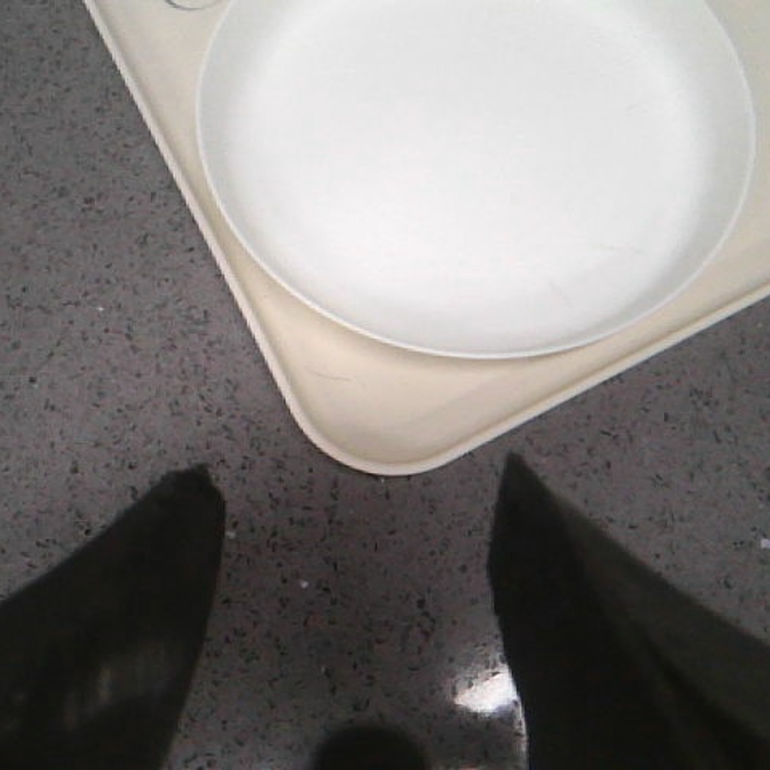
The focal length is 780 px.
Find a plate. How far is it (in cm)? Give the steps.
Position in the image: (486, 177)
Endpoints: (207, 178), (748, 178)
Apparent size = 748 − 207 = 541 px
Actual size ≈ 17.6 cm
Depth = focal length × actual size ÷ apparent size = 780 × 17.6 ÷ 541 = 25.4 cm
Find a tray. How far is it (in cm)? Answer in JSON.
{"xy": [390, 409], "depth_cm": 24.6}
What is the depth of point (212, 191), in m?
0.252
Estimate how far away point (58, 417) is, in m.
0.246
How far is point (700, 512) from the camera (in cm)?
23.4
